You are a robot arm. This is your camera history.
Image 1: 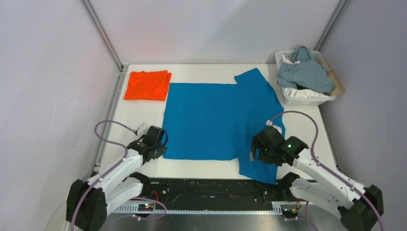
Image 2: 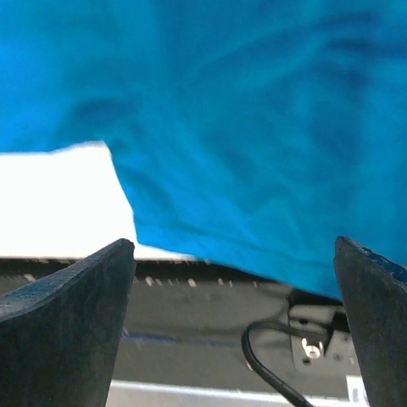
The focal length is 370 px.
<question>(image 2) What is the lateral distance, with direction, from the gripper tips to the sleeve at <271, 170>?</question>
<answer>right 0.020 metres</answer>
